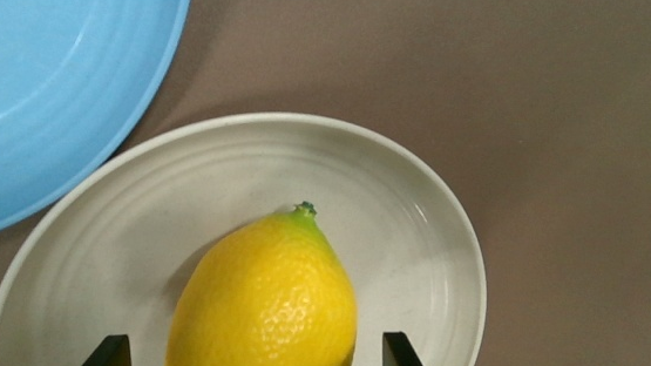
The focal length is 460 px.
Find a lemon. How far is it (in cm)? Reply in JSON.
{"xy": [262, 336], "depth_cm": 13.1}
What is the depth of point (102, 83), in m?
0.143
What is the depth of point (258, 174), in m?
0.169
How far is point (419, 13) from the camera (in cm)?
17.5
